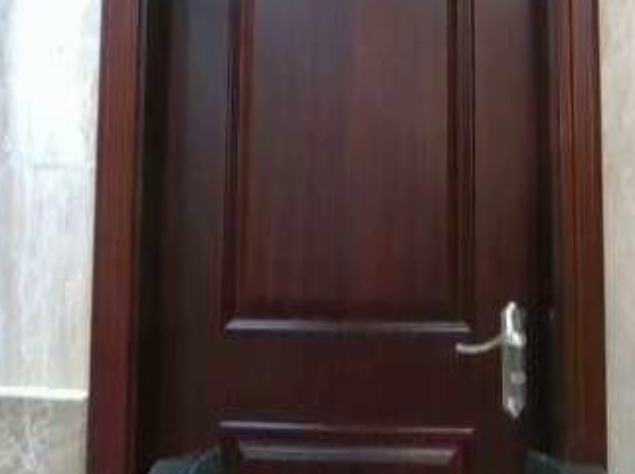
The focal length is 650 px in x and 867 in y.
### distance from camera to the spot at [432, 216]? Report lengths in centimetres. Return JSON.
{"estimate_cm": 115.1}

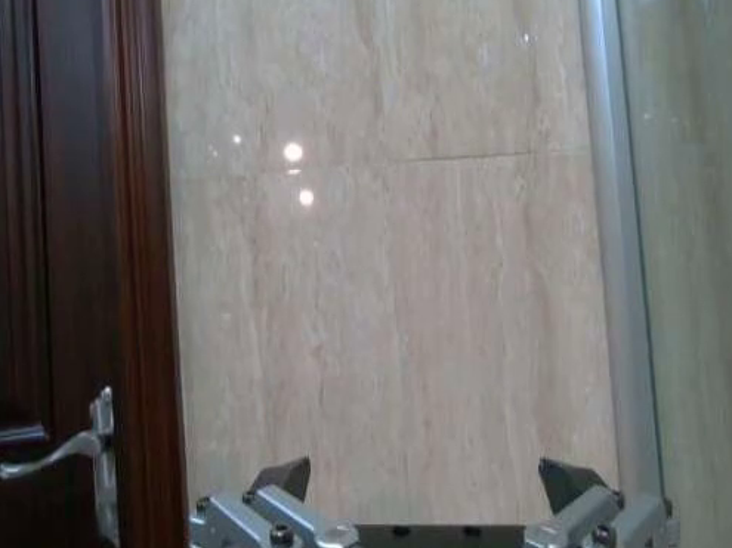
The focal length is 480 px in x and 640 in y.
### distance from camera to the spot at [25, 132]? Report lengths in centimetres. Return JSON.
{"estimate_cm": 66.4}

